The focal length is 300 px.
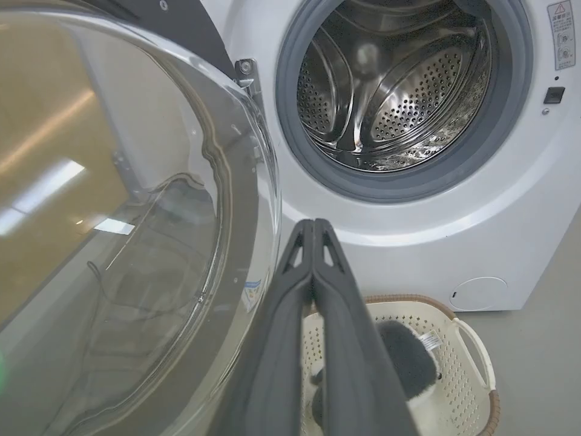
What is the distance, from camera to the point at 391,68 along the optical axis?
682mm

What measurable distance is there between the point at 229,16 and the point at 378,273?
0.475 metres

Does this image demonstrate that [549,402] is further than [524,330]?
No

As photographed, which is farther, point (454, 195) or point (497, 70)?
point (454, 195)

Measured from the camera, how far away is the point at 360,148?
831 mm

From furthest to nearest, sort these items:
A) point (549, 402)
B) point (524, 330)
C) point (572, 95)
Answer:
point (524, 330), point (549, 402), point (572, 95)

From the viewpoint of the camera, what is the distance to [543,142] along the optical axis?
38.9cm

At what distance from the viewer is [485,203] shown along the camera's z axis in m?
0.460

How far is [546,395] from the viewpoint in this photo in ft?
1.594

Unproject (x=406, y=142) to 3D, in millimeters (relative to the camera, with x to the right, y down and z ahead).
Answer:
(297, -195, 729)

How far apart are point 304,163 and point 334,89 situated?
0.376m

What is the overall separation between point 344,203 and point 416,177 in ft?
0.415

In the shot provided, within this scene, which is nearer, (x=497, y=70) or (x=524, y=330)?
(x=497, y=70)

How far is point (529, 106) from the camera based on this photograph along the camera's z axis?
364 mm

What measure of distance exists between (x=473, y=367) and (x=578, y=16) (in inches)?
19.25

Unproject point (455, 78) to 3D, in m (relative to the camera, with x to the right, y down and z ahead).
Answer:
(0.346, -0.295, 0.578)

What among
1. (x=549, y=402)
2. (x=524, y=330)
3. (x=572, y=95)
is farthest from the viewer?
(x=524, y=330)

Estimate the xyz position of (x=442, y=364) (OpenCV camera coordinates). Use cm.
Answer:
(26.1, 25.6, 48.8)

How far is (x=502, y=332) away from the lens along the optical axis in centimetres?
59.5

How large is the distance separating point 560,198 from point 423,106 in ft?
1.175

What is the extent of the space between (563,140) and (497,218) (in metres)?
0.148

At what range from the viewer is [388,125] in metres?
0.757

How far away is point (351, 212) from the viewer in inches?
19.92
